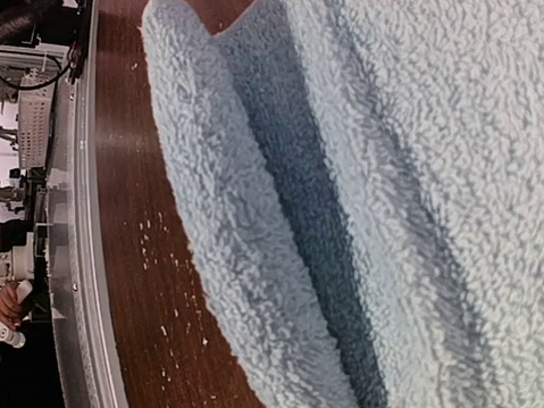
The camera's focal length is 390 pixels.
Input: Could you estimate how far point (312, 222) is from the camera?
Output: 8.7 cm
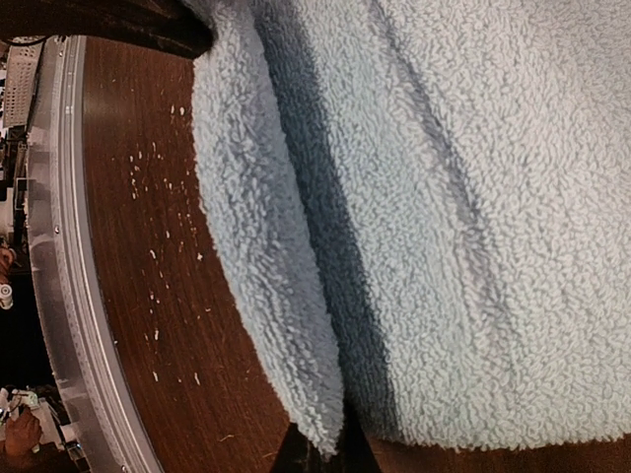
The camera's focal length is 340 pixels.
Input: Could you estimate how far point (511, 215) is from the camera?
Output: 5.6 cm
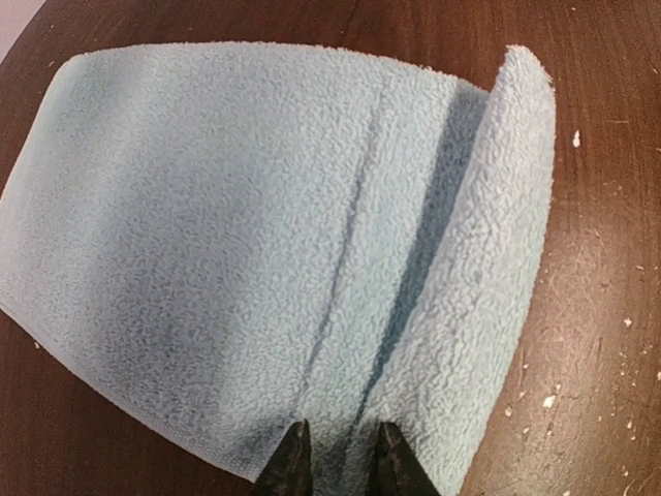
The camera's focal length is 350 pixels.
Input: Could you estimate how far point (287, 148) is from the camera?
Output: 11.4 cm
